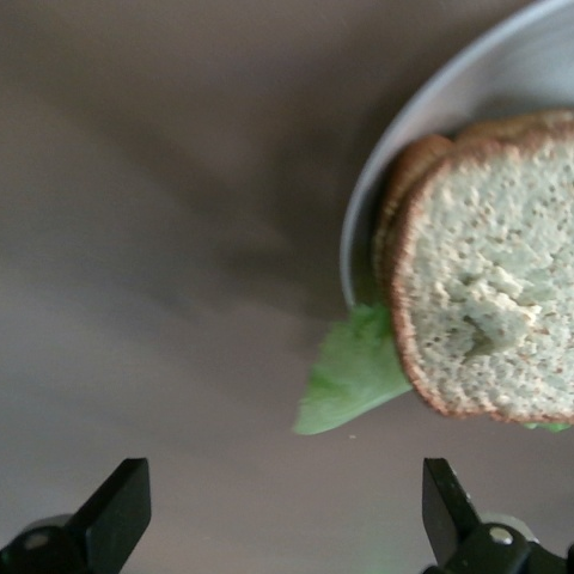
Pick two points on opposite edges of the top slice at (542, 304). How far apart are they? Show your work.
Actual size ~ 11.3 cm
Opposite edges: (542, 123), (542, 420)
Apparent size = 420 - 123 = 297 px
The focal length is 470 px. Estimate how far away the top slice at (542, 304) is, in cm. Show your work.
Distance from the camera = focal length * actual size / apparent size = 470 * 11.3 / 297 = 17.9 cm
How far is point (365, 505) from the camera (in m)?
0.388
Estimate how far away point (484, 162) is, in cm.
14.9
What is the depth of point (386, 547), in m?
0.447
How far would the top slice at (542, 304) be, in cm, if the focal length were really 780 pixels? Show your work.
Distance from the camera = focal length * actual size / apparent size = 780 * 11.3 / 297 = 29.7 cm
